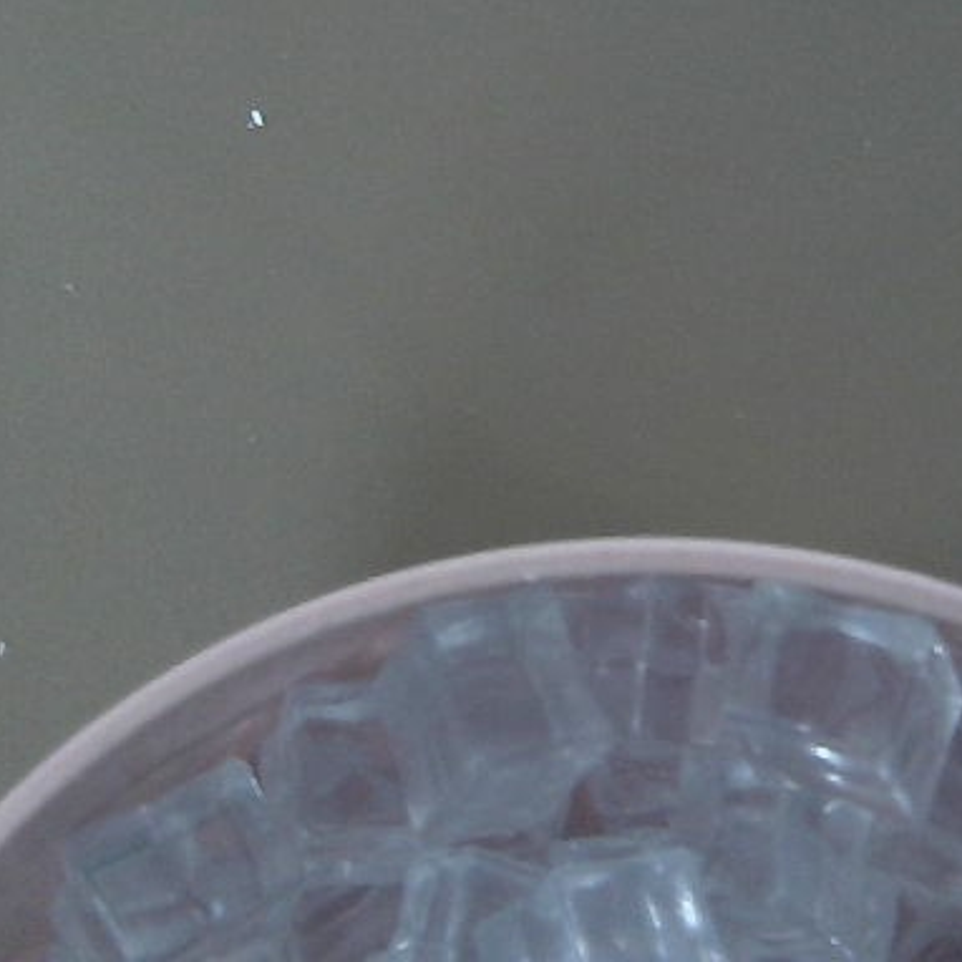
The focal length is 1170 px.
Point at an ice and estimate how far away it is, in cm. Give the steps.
Pixel: (844, 698)
Endpoints: (730, 662), (952, 729)
Apparent size = √((952 − 730)² + (729 − 662)²) = 232 px
Real size ≈ 3.0 cm
Distance = focal length × real size ÷ apparent size = 1170 × 3.0 ÷ 232 = 15.1 cm
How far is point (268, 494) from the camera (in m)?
0.221
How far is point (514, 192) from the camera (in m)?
0.220
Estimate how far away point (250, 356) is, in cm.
22.2
